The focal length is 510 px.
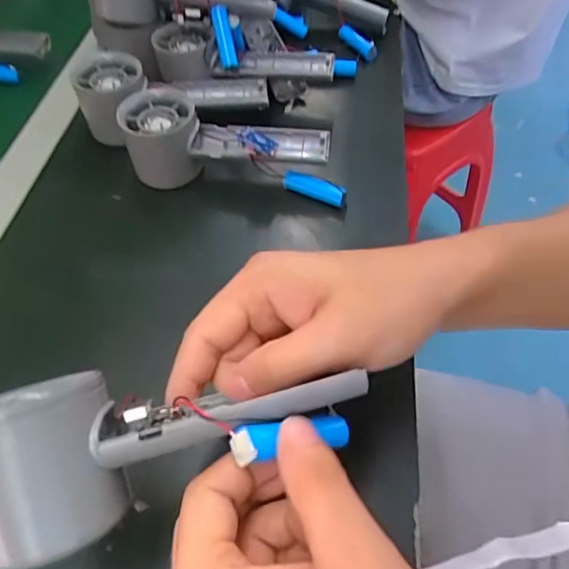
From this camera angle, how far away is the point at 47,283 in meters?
0.355

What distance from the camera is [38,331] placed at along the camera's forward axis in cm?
36.0

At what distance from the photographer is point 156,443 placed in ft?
0.644

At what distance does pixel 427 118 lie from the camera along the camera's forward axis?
0.809 metres

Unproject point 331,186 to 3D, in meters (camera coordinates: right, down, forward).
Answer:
(0.035, -0.074, 0.383)

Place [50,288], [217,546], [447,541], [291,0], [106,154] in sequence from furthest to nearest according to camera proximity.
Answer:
[291,0], [447,541], [106,154], [50,288], [217,546]

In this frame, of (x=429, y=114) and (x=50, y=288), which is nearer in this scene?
(x=50, y=288)

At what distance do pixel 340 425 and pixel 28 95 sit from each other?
479 millimetres

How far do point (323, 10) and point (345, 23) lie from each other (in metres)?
0.028

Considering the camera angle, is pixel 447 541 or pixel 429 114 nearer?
pixel 447 541

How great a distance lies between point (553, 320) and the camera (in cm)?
32.5

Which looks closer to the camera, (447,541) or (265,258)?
(265,258)

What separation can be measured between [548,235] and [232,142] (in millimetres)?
235

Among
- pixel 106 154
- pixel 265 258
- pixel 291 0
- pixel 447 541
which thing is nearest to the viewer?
pixel 265 258

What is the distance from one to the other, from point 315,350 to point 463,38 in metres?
0.664

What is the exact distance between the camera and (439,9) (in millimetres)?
686

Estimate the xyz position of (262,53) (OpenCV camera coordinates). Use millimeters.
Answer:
(-19, -207, 456)

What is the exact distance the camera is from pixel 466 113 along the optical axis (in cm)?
85.5

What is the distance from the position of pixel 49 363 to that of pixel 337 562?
0.271 m

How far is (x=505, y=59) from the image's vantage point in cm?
75.9

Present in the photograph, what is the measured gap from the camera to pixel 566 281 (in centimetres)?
30.1

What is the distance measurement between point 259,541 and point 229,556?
0.042 metres

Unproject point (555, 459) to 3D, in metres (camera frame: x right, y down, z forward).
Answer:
(0.262, 0.169, 0.491)
